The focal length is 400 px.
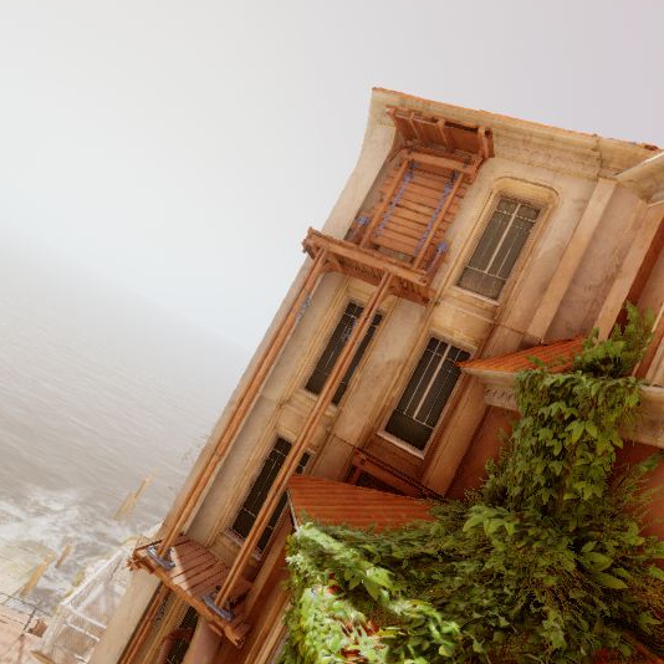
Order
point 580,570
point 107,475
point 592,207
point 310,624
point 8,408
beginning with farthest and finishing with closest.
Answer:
1. point 8,408
2. point 107,475
3. point 592,207
4. point 580,570
5. point 310,624

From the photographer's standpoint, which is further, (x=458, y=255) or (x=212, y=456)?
(x=458, y=255)

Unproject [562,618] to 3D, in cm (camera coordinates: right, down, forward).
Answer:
(240, 299, 407)

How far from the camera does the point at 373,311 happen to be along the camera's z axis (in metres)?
8.01

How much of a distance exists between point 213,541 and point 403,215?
360 inches

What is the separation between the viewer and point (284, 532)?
308 inches

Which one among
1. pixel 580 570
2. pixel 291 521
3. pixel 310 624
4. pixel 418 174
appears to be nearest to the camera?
pixel 310 624

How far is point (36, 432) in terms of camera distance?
45460mm

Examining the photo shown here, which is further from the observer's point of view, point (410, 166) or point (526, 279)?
point (410, 166)

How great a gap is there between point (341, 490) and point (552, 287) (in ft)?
20.2

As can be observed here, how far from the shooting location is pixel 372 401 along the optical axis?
9058mm

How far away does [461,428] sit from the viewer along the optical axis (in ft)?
27.6

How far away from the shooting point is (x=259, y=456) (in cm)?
963

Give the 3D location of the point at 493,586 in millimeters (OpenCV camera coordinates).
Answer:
(1876, 2968, 4561)

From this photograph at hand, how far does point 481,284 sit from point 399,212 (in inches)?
106

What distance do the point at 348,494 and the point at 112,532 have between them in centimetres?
3669

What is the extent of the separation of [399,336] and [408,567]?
528cm

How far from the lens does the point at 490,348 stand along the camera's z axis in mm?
8715

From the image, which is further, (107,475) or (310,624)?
(107,475)

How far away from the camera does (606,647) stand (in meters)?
3.86

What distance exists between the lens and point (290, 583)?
6.76m

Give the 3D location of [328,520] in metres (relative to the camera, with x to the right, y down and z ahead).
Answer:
(-0.05, 3.04, 6.29)

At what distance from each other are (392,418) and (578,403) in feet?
14.2
